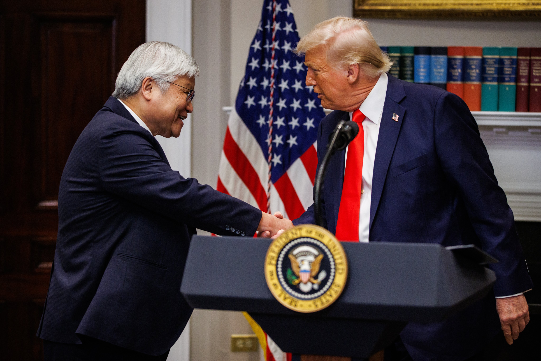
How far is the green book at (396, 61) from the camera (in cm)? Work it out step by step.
Endpoints: (393, 46), (394, 76)
Real size ≈ 17.6 cm
Apparent size = √((394 − 393)² + (76 − 46)²) = 30 px
Focal length ≈ 940 px
Depth = focal length × real size / apparent size = 940 × 17.6 / 30 = 551.5 cm
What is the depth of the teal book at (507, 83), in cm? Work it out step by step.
Endpoints: (508, 47), (507, 111)
Real size ≈ 37.1 cm
Apparent size = √((508 − 507)² + (111 − 47)²) = 64 px
Depth = focal length × real size / apparent size = 940 × 37.1 / 64 = 544.9 cm
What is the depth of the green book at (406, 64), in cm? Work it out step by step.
Endpoints: (407, 46), (406, 81)
Real size ≈ 20.1 cm
Apparent size = √((407 − 406)² + (81 − 46)²) = 35 px
Depth = focal length × real size / apparent size = 940 × 20.1 / 35 = 539.8 cm
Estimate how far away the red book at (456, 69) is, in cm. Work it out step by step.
Endpoints: (456, 46), (455, 94)
Real size ≈ 27.5 cm
Apparent size = √((456 − 455)² + (94 − 46)²) = 48 px
Depth = focal length × real size / apparent size = 940 × 27.5 / 48 = 538.5 cm
